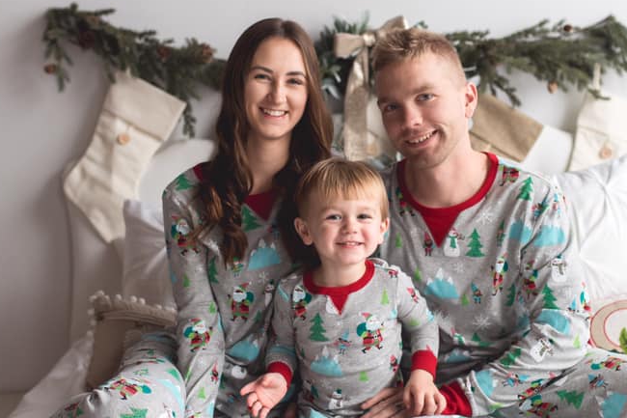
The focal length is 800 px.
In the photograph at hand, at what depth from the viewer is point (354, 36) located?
7.15 feet

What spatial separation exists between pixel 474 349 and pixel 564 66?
1005 mm

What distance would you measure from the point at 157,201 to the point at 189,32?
0.48 meters

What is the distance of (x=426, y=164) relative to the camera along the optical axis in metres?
1.63

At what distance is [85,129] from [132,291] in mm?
516

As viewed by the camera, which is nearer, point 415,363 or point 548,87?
point 415,363

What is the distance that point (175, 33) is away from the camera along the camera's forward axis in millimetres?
2254

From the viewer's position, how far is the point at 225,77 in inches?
65.3

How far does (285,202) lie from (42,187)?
0.95m

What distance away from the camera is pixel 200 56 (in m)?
2.18

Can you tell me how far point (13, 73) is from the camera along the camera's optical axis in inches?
88.5

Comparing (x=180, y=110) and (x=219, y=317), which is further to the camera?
(x=180, y=110)

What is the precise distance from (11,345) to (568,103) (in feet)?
5.89

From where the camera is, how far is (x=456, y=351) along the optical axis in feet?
5.44

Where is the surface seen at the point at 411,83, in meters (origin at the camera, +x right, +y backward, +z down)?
(0.20, -1.59, -0.25)

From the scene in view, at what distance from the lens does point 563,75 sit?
2.28 metres

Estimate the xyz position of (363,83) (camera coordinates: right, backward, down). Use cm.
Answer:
(14, -219, -35)

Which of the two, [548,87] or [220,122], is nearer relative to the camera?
[220,122]

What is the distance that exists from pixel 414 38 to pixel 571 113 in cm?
94

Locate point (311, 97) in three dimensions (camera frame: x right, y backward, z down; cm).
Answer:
(0, -166, -23)

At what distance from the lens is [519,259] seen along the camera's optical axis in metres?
1.62
